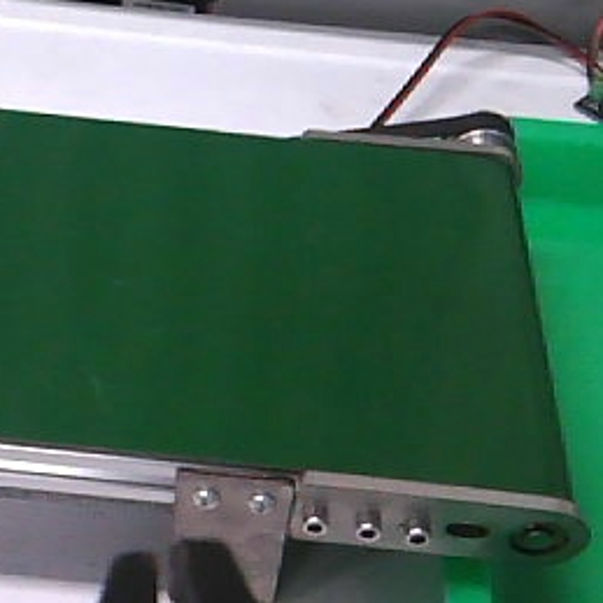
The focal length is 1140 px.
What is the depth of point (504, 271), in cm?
35.7
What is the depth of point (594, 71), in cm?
50.0
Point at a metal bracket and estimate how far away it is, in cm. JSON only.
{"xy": [240, 508], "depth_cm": 32.0}
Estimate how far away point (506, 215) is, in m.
0.37
